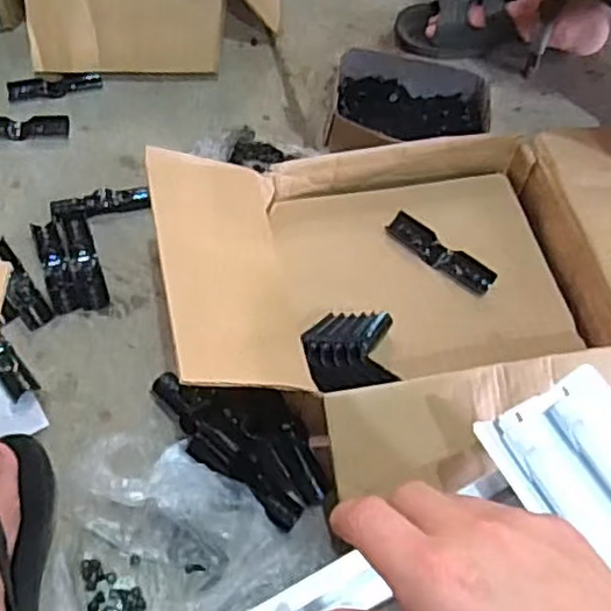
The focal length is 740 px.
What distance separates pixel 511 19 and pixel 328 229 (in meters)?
0.51

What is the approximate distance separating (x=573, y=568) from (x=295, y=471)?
0.48 metres

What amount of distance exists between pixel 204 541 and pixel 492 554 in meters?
0.48

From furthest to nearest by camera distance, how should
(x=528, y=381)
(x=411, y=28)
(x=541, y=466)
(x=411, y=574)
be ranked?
(x=411, y=28) > (x=528, y=381) > (x=541, y=466) > (x=411, y=574)

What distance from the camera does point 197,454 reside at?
0.77 m

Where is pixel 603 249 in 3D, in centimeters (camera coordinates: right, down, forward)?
(30.9, -6.0, 78.0)

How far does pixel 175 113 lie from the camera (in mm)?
1015

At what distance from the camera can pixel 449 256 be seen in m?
0.83

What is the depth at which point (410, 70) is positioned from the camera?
39.97 inches

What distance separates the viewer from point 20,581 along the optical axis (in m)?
0.67

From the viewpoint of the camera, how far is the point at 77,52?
3.240 ft

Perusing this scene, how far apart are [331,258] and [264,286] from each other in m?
0.13

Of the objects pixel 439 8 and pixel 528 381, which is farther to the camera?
pixel 439 8

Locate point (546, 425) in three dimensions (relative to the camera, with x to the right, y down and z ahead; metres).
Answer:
(0.195, 0.095, 0.622)

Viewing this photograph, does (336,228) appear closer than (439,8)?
Yes

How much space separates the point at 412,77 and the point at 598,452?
0.60 m

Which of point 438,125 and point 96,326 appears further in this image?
point 438,125

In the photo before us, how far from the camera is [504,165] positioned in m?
0.90

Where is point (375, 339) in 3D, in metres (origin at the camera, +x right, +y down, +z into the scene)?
(0.069, 0.032, 0.748)

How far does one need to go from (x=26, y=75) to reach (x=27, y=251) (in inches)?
12.30

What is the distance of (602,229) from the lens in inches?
31.13

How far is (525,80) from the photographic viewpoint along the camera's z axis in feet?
3.68

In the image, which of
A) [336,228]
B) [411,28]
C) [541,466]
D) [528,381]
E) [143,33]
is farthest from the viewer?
[411,28]
